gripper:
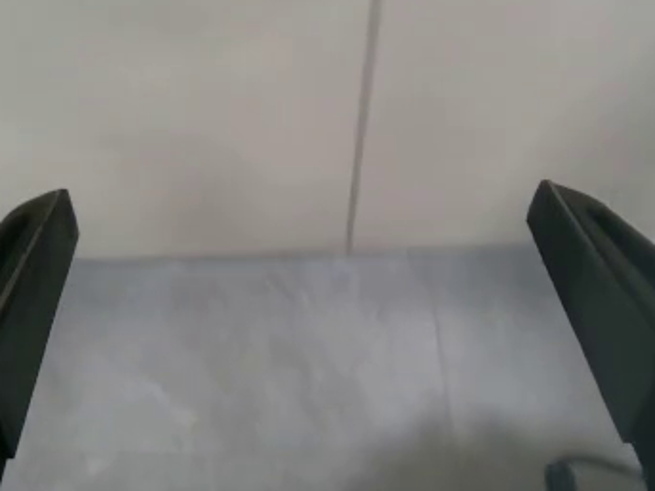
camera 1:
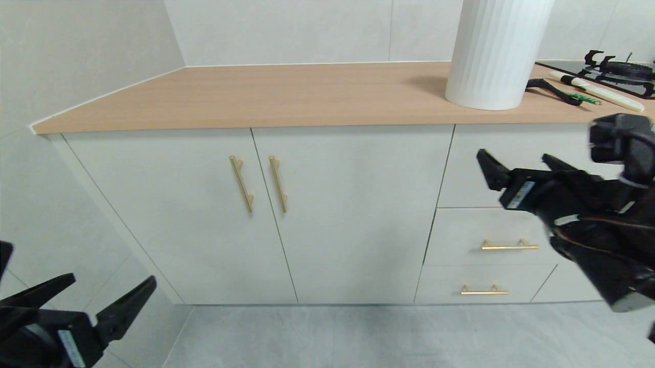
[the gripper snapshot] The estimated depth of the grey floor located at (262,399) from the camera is seventy-nine centimetres.
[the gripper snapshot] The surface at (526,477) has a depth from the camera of seventy-seven centimetres.
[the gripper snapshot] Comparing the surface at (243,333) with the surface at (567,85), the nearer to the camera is the surface at (567,85).
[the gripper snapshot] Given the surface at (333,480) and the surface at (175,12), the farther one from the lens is the surface at (333,480).
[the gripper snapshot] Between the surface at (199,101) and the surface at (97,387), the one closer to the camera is the surface at (199,101).
